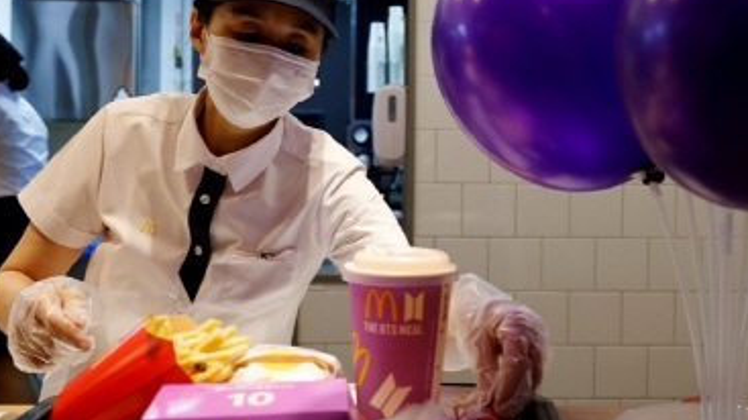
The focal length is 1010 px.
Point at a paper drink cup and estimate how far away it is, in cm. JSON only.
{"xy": [398, 327], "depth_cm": 74.6}
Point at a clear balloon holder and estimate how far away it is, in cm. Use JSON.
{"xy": [724, 361], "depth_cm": 84.1}
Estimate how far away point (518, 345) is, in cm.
87.1
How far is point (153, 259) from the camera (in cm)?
125.7
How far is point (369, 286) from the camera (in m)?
0.742
